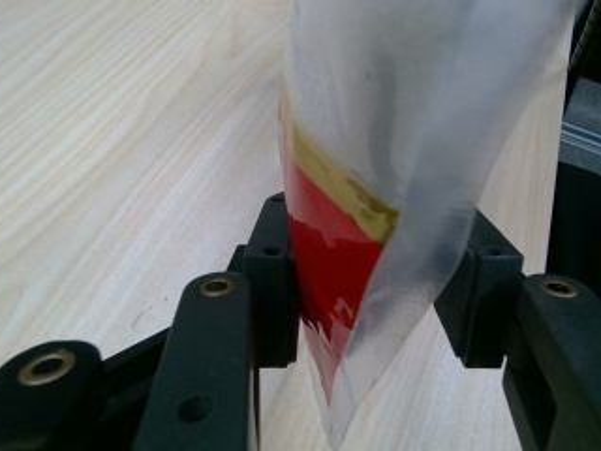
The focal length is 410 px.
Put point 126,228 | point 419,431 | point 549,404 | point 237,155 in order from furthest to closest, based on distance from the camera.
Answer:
1. point 237,155
2. point 126,228
3. point 419,431
4. point 549,404

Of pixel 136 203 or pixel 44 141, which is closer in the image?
pixel 136 203

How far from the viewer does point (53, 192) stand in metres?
0.23

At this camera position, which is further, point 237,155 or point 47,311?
point 237,155

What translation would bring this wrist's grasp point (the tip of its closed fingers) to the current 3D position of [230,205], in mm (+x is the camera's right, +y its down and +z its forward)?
(-59, -13, 122)

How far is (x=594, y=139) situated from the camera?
1.17m

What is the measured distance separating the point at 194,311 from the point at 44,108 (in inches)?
10.25

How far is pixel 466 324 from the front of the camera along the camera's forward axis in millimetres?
81

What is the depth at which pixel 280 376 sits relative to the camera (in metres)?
0.18

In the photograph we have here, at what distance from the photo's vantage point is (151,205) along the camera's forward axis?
23.1cm

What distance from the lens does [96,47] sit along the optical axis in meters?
0.30

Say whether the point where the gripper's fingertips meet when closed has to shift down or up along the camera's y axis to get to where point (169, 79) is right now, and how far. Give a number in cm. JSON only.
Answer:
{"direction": "up", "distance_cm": 10.2}

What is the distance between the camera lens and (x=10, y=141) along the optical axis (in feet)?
0.83

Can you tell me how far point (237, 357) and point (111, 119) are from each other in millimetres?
249

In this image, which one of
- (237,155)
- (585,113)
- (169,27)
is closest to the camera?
(237,155)

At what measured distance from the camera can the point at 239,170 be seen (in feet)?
0.81

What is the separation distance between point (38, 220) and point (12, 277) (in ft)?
0.11

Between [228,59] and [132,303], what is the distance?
0.629 feet

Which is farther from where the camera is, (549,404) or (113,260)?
(113,260)

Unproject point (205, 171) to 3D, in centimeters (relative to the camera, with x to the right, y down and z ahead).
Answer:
(-5.5, -3.1, 24.5)

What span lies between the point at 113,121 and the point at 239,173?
3.53 inches

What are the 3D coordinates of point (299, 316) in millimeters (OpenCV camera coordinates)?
(0, 20, 90)

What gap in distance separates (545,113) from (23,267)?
1.112 feet

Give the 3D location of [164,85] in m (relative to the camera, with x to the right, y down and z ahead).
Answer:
(-0.091, -0.095, 0.285)

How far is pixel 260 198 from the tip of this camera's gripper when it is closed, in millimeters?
133

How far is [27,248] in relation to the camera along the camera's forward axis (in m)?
0.21

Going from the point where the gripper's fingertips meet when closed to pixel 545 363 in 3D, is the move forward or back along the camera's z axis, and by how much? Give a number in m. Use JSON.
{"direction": "back", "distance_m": 0.050}
